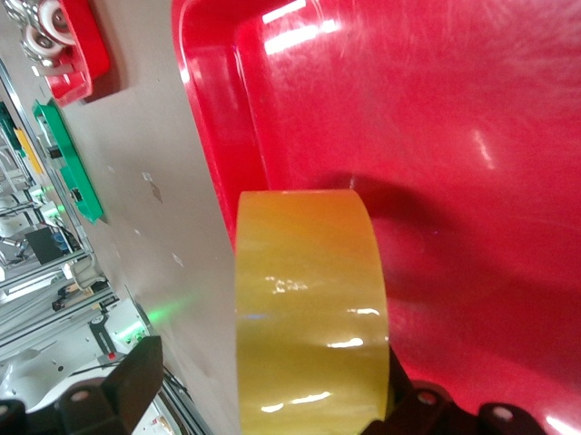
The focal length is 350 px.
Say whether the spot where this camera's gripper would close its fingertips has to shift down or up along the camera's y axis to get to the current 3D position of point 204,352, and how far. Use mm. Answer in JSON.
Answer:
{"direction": "down", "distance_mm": 185}

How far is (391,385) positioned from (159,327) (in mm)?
989

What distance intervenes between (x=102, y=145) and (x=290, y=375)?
0.632 m

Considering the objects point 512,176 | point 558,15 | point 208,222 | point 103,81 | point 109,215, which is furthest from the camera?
point 109,215

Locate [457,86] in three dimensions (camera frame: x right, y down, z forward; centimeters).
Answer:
(5.8, -4.7, 12.2)

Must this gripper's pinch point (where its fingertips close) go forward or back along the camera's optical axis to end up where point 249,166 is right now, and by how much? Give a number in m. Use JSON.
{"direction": "forward", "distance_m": 0.071}

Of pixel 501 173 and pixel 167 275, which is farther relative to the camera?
pixel 167 275

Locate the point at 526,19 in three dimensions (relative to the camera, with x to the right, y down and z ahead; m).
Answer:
(0.067, -0.058, 0.100)

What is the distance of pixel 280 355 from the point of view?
0.109m

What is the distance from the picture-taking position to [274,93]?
0.654 ft

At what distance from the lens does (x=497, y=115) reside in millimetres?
116

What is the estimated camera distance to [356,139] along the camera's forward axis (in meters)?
0.167

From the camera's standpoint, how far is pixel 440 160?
0.138m

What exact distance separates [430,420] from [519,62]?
108 millimetres

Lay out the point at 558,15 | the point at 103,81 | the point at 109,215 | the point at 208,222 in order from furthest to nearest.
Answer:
the point at 109,215 → the point at 103,81 → the point at 208,222 → the point at 558,15

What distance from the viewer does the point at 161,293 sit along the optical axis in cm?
74.1

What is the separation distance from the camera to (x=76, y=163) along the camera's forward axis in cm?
87.4

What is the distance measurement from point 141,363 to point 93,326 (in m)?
1.151

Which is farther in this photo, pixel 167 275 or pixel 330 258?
pixel 167 275

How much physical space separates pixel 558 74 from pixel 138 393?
17.1 centimetres

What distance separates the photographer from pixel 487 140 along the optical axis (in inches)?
4.80

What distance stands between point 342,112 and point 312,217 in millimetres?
65

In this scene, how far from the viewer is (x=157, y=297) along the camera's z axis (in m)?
0.798

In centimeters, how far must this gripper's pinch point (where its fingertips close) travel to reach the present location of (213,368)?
53.4

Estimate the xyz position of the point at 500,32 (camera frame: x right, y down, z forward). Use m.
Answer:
(0.063, -0.057, 0.106)

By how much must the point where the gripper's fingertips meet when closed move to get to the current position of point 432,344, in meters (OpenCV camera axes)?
(0.084, 0.006, 0.018)

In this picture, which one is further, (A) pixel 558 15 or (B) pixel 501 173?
(B) pixel 501 173
